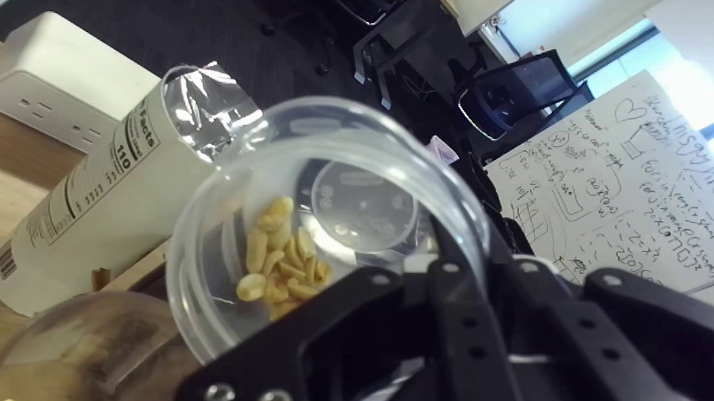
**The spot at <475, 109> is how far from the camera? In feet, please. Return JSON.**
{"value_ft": 12.3}

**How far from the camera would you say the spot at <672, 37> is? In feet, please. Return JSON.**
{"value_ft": 13.2}

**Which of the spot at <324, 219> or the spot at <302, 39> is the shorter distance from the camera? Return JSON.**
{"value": "spot at <324, 219>"}

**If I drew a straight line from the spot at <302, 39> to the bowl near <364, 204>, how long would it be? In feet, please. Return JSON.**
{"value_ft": 10.0}

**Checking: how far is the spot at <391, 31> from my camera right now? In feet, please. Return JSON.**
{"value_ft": 12.3}

